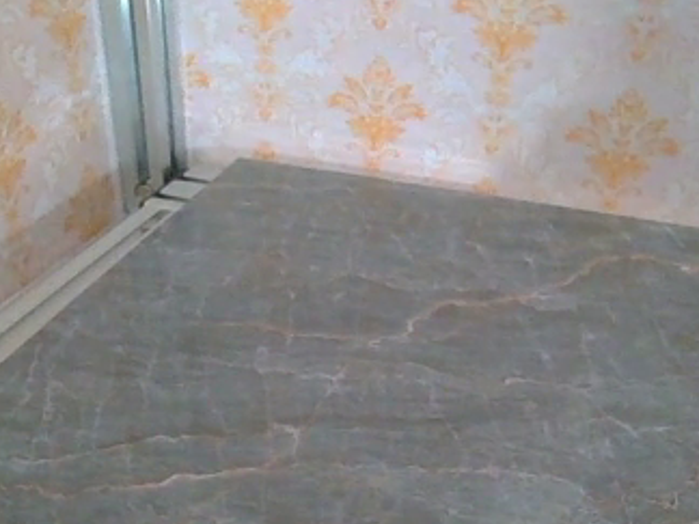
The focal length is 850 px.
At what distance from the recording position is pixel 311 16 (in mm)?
507

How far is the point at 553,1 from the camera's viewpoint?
0.461m

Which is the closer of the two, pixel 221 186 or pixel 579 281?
pixel 579 281

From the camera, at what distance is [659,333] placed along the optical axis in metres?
0.366

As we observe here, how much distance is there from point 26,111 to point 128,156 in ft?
0.300

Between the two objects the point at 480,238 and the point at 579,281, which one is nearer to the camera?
the point at 579,281

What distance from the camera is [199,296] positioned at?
1.258 ft

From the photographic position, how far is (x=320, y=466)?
28.4cm

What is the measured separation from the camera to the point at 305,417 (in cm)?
30.8

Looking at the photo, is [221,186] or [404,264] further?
[221,186]

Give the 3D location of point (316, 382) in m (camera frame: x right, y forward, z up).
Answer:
(-0.013, 0.328, -0.047)

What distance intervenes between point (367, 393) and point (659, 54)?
259 millimetres

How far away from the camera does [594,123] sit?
47.9 centimetres

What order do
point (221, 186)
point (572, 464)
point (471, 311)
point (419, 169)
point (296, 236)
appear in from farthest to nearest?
point (419, 169), point (221, 186), point (296, 236), point (471, 311), point (572, 464)

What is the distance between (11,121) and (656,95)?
34.1 centimetres

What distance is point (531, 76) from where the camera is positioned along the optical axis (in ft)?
1.574

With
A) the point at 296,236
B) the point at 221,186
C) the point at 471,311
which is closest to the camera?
the point at 471,311

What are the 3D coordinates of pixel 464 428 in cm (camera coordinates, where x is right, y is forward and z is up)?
(4.2, 30.5, -6.1)

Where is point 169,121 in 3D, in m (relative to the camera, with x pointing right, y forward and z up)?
(-0.113, 0.550, 0.088)

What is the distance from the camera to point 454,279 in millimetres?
405

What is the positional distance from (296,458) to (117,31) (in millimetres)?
322

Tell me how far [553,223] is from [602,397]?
15.9 centimetres

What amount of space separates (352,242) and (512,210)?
0.101 metres
